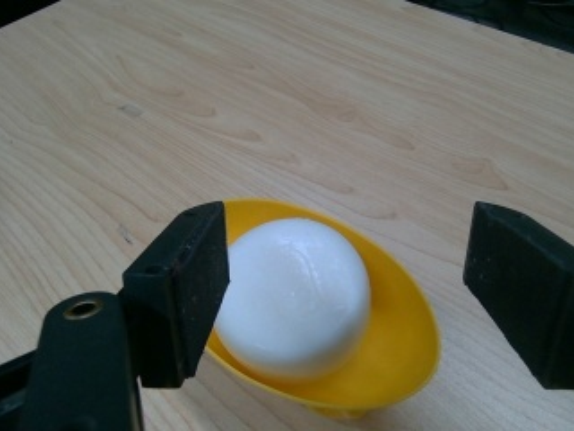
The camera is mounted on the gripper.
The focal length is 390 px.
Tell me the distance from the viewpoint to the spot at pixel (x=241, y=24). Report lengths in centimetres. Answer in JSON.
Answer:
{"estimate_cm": 39.2}
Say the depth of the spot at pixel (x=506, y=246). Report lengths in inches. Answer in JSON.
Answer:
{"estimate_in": 3.2}
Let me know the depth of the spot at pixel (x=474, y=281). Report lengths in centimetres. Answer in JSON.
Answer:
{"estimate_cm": 9.5}
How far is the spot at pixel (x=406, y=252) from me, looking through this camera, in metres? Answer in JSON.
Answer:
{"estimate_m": 0.224}
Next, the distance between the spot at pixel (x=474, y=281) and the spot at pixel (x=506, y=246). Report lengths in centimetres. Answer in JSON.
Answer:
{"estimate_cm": 1.6}
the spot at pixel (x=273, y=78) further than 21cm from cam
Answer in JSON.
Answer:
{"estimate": true}
